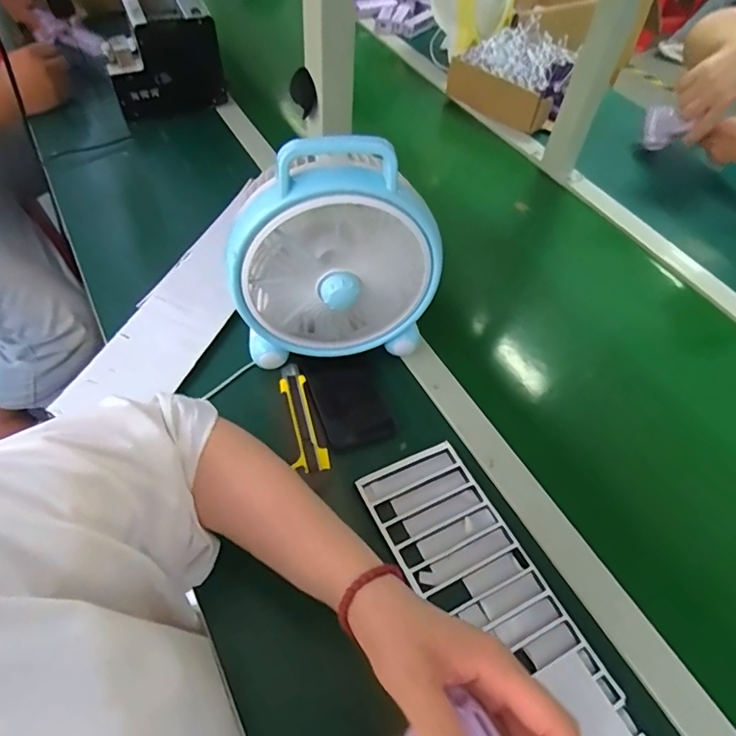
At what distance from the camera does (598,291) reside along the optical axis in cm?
111.5

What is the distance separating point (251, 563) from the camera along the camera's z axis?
22.96 inches

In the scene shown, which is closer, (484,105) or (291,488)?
(291,488)

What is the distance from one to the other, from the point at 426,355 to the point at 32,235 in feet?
3.056

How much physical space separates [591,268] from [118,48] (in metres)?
0.952

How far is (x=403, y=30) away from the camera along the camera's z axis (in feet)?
3.881

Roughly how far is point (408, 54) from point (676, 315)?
32.40 inches

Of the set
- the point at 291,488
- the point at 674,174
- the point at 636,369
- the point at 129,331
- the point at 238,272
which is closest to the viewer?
the point at 291,488

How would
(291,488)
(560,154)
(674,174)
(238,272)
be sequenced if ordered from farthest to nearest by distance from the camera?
(674,174) → (560,154) → (238,272) → (291,488)

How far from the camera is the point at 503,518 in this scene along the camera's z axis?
50.3 centimetres

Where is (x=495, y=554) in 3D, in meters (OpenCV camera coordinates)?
(0.118, 0.174, 0.482)

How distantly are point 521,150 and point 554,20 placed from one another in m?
0.368

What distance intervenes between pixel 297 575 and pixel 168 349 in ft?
1.112

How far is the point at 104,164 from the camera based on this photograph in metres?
0.854

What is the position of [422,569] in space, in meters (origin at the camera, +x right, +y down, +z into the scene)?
(0.050, 0.184, 0.471)

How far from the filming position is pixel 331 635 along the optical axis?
1.796 feet

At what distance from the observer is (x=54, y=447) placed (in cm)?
32.0

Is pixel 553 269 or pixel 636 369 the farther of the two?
pixel 636 369

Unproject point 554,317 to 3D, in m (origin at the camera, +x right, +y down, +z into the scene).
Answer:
(0.417, -0.113, 1.156)

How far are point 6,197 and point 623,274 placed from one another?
128.0 cm

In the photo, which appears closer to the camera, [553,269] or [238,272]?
[238,272]

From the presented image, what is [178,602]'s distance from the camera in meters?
0.376

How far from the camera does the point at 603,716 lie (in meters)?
0.408
